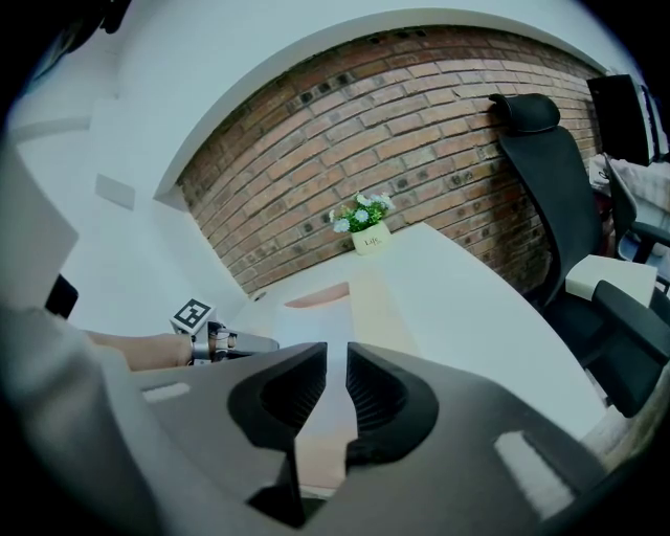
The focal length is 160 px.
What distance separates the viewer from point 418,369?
0.215ft

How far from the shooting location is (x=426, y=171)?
438mm

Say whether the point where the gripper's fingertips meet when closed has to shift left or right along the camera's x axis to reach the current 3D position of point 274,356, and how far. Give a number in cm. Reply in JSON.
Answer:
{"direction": "left", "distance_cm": 2.9}

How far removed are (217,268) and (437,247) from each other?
0.896 m

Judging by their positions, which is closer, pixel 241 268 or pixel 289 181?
pixel 289 181

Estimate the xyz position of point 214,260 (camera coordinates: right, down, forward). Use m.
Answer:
(-0.616, -0.024, 0.666)

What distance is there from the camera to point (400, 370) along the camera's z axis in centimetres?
6.5

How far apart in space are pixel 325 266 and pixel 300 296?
0.830 ft

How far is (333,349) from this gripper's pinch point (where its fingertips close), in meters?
0.148

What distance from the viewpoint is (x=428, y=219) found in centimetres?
50.6

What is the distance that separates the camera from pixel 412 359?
0.256ft

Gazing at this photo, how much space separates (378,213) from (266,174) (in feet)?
1.386

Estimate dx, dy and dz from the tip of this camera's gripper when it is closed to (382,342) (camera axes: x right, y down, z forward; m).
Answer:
(0.052, 0.028, 0.047)

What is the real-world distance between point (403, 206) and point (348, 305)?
388 millimetres

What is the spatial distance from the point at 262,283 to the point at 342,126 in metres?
0.720

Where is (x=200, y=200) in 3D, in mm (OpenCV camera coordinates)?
(-634, -295, 562)

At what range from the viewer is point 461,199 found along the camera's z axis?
1.496 feet

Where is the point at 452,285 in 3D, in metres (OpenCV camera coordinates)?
(0.188, 0.034, 0.231)

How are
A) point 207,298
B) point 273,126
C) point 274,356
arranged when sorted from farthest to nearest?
point 207,298
point 273,126
point 274,356

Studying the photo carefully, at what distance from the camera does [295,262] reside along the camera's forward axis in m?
0.645

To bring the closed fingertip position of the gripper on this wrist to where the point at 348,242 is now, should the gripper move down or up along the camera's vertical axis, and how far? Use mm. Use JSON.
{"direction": "up", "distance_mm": 137}

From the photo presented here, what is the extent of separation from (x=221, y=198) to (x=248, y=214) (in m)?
0.153

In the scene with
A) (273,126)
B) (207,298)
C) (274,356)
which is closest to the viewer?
(274,356)

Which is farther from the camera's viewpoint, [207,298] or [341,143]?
[207,298]

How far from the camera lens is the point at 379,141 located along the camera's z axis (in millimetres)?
418

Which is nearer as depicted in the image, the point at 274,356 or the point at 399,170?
the point at 274,356

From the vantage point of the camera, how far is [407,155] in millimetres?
427
